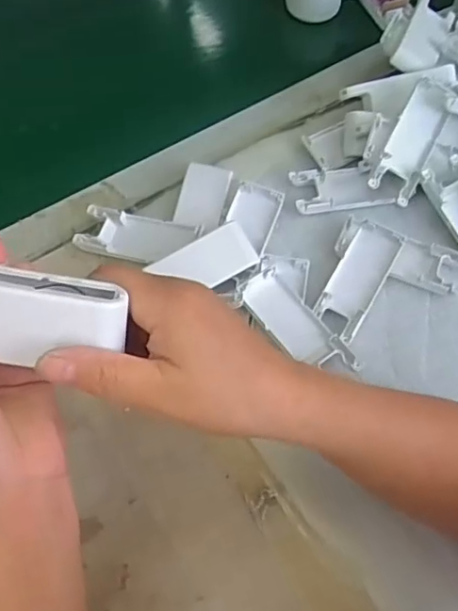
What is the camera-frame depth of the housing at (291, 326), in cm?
42.3
